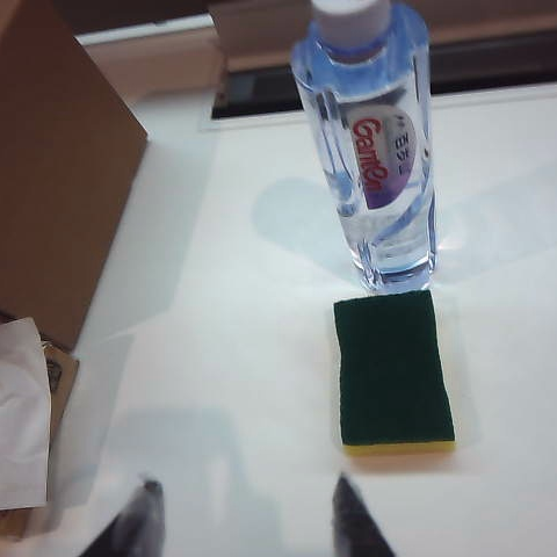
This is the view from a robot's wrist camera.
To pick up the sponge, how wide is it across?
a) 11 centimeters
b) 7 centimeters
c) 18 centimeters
b
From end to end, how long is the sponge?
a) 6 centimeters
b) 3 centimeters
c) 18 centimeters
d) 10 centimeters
d
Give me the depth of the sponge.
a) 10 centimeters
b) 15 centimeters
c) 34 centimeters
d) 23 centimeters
c
